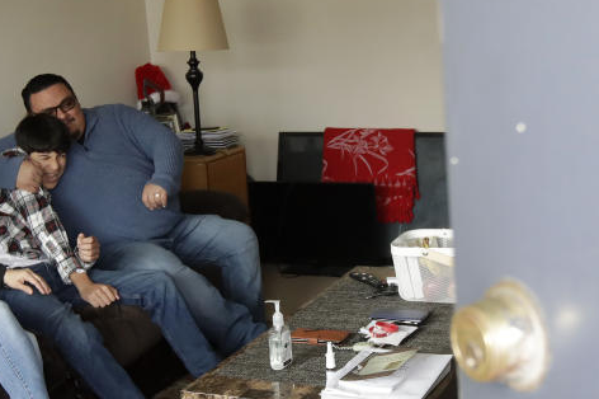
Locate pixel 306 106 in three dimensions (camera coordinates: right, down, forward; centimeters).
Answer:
(3, -46, 518)

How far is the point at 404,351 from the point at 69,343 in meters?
1.02

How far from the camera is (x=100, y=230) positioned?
3.49 meters

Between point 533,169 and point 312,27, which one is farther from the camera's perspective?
point 312,27

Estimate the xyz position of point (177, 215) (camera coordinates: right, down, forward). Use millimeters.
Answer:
(-441, 57, 3653)

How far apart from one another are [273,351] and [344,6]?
3018 millimetres

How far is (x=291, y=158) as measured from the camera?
516cm

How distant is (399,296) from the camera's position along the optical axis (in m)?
2.79

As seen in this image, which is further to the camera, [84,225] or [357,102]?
[357,102]

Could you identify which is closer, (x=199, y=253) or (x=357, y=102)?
(x=199, y=253)

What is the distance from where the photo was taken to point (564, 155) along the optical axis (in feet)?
1.64

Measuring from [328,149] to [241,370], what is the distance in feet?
9.31

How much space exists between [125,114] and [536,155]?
331cm

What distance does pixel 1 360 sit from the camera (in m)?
2.51

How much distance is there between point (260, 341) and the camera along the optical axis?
8.25 feet

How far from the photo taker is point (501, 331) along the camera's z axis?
0.52 m

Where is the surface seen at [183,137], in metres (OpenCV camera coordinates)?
(-0.57, -0.30, 4.96)

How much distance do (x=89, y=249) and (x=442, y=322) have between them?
1200 mm

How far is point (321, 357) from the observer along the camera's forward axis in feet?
7.69

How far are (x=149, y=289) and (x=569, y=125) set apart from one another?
267 cm

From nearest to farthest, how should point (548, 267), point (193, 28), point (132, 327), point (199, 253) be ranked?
point (548, 267), point (132, 327), point (199, 253), point (193, 28)

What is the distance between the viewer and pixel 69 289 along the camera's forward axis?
312cm

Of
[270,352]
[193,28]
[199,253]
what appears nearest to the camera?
[270,352]
